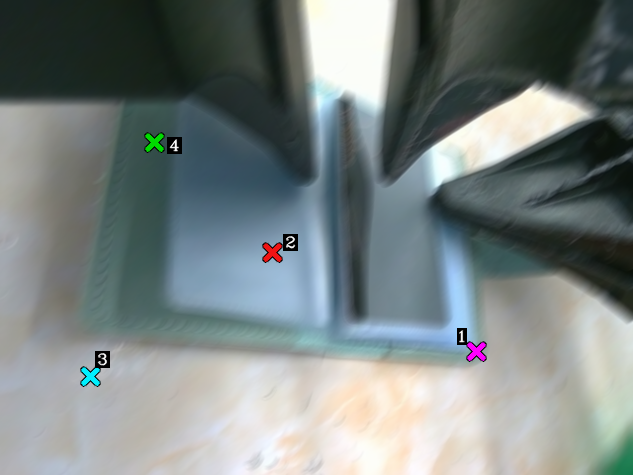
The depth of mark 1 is 19.0 centimetres.
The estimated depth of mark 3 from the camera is 10.4 centimetres.
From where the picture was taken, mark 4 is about 12.6 centimetres away.
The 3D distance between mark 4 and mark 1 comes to 15.7 centimetres.
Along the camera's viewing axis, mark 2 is 13.8 centimetres out.
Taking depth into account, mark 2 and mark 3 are 6.0 centimetres apart.
